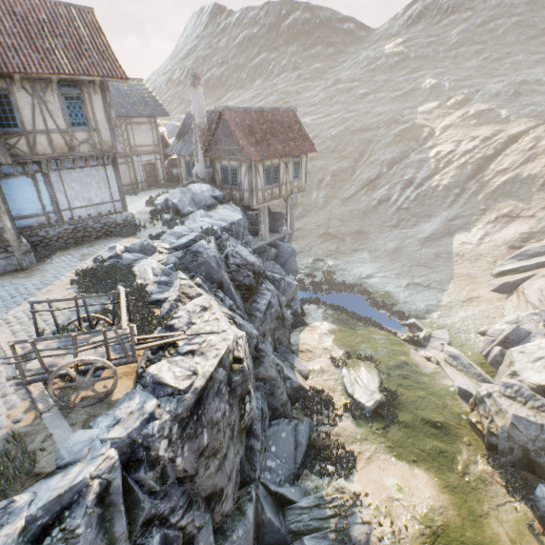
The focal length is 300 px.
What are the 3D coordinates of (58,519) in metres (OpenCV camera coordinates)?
(-3.19, 3.68, 4.47)

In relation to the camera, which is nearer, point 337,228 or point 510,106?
point 337,228

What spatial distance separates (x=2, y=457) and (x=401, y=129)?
60.2 metres

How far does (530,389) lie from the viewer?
50.0 ft

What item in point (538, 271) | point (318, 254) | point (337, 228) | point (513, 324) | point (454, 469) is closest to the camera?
point (454, 469)

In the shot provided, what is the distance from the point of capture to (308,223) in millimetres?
41191

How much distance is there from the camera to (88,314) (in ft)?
22.7

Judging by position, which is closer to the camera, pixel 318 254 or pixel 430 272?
pixel 430 272

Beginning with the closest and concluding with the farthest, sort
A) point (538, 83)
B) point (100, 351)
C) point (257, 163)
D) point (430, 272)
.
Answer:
point (100, 351), point (257, 163), point (430, 272), point (538, 83)

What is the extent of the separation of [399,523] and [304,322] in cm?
1331

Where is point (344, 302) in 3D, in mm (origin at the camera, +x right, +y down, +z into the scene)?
(6502, 2697, 27999)

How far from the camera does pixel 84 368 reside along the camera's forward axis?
5.96 meters

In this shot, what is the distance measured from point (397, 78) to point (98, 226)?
80.1m

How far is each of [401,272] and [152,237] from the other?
25057 mm

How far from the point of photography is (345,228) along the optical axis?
128 ft

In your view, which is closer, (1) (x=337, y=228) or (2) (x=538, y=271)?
(2) (x=538, y=271)

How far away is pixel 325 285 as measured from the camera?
30777 mm

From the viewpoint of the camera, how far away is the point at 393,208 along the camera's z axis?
3940 centimetres

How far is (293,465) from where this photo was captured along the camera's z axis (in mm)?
11925

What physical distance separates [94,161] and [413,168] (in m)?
41.7

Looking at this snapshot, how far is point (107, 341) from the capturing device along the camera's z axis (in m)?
5.81

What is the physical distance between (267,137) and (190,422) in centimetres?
1902

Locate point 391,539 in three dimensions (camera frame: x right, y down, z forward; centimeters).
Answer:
(373, 844, 983)
